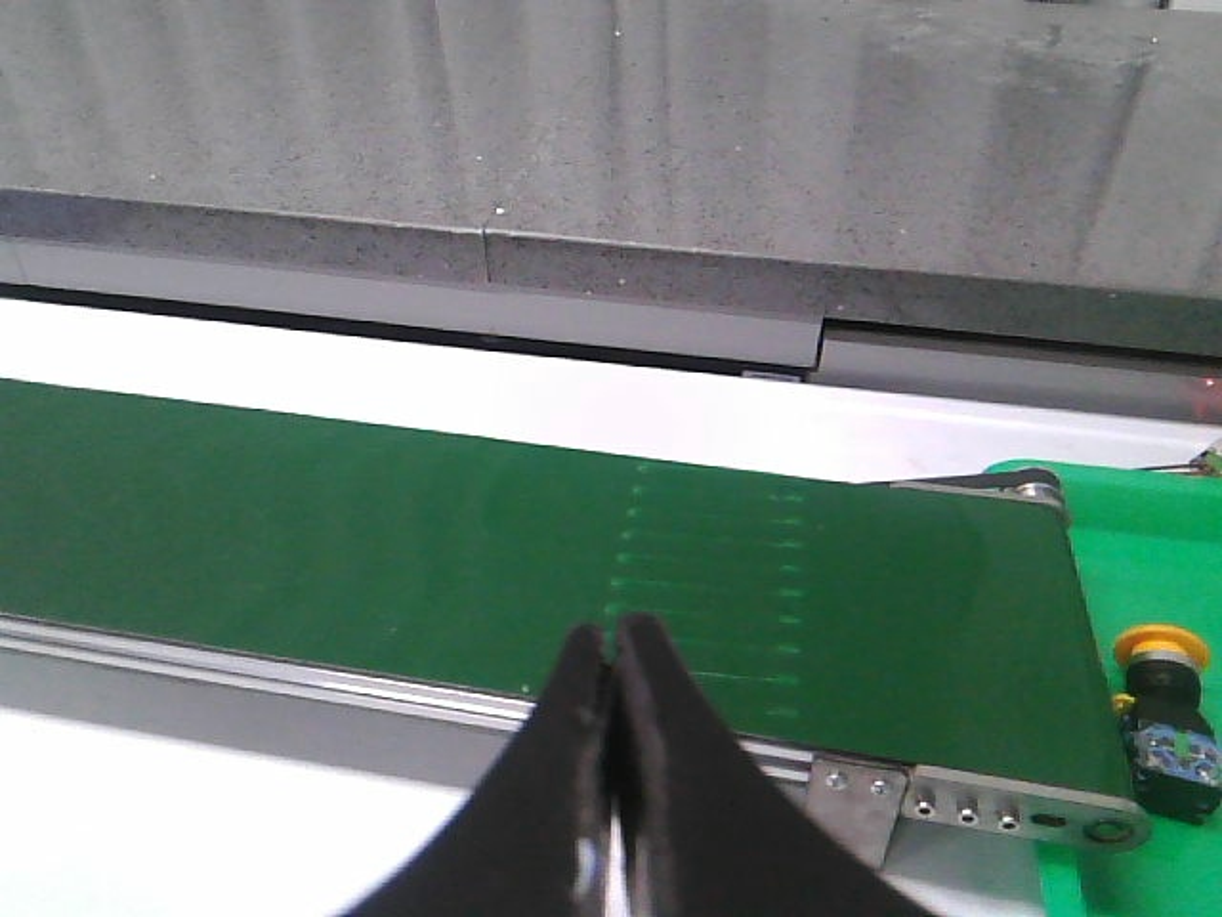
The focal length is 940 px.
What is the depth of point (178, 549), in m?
0.421
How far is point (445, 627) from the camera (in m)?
0.388
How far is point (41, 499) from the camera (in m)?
0.447
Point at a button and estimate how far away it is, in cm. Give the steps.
Pixel: (1165, 703)
Opposite edges: (1155, 625), (1180, 820)
Apparent size = √((1180 − 1155)² + (820 − 625)²) = 197 px
True size ≈ 8.3 cm
Depth = focal length × true size ÷ apparent size = 940 × 8.3 ÷ 197 = 39.6 cm
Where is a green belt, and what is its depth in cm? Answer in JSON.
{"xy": [480, 553], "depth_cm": 41.9}
